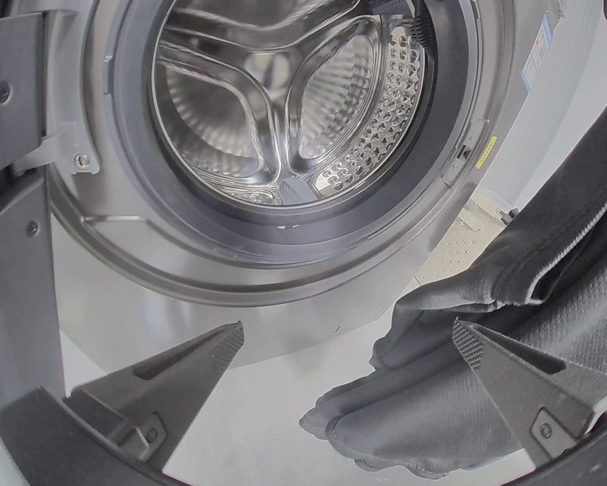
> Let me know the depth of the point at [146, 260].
0.176 meters
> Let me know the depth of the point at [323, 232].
0.267 meters
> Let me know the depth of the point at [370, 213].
0.271 meters
